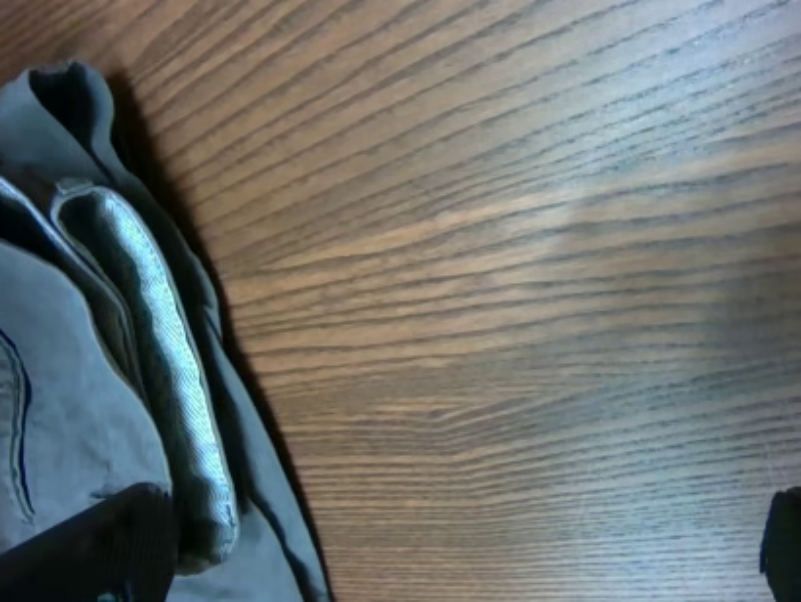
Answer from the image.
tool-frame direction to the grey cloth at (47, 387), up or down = down
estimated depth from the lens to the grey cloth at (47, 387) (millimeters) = 296
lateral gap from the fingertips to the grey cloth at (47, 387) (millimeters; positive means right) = -199
